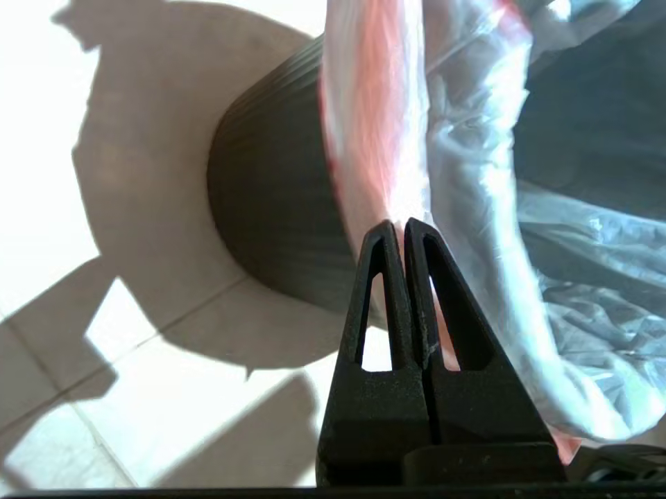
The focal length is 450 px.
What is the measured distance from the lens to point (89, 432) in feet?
1.02

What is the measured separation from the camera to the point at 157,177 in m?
0.34

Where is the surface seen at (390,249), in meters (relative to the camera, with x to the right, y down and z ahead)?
(0.014, 0.000, 0.110)

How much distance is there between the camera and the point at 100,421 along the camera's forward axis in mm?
316

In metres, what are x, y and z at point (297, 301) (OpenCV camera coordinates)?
(-0.030, 0.046, 0.403)

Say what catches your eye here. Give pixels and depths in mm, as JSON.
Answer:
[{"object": "bin", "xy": [275, 208], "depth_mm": 262}, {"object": "new bag", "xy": [609, 276], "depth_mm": 261}]

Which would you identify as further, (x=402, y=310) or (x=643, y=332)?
(x=643, y=332)

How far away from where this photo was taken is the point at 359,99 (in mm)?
131

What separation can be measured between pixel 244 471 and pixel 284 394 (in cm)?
7.0

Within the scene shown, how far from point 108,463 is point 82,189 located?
19.0cm

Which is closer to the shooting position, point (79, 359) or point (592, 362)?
point (592, 362)

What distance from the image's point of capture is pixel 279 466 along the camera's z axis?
39.5 cm

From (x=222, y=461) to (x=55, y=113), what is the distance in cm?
28.2

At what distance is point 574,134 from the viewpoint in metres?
0.29

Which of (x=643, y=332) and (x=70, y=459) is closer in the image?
(x=643, y=332)

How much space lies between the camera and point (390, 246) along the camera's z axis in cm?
11.0

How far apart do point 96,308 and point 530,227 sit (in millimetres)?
299

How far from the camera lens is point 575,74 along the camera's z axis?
10.81 inches
